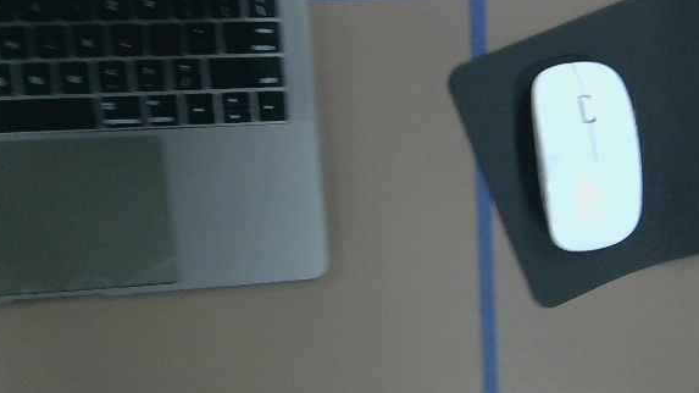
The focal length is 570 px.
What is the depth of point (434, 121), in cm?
35.9
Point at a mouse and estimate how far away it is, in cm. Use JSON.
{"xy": [584, 127], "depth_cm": 33.5}
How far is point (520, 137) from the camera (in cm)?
35.9
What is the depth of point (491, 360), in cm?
38.1
